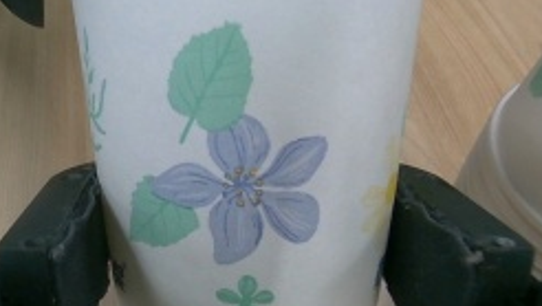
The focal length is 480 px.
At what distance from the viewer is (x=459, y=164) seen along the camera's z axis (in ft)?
0.831

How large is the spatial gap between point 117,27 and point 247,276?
0.146ft

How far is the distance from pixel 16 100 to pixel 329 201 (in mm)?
272

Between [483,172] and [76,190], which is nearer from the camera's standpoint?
[76,190]

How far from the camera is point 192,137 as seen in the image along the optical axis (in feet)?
0.235

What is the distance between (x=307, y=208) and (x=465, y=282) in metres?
0.025

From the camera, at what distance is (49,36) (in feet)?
1.063

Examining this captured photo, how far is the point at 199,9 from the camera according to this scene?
6.5 cm

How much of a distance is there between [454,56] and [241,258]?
0.262 metres

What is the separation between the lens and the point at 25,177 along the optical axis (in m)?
0.249

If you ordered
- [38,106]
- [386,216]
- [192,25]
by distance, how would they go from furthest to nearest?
[38,106], [386,216], [192,25]

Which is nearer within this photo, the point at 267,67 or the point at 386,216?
the point at 267,67

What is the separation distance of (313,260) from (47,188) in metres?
0.049

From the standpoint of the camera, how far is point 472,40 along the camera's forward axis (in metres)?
0.311

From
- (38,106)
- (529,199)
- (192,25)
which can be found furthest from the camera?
(38,106)

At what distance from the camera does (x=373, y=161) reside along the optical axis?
0.080 metres

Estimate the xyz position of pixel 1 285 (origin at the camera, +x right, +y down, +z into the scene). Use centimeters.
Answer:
(-3.8, 1.9, 6.3)

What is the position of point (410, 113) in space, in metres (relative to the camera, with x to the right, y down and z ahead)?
(0.074, -0.021, 0.275)

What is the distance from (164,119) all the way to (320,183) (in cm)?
2.6

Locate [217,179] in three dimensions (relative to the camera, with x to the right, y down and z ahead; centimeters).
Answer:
(-0.8, 0.4, 7.3)

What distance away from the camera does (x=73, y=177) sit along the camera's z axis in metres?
0.088

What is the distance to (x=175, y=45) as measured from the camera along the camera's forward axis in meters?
0.067

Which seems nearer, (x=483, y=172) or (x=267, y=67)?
(x=267, y=67)
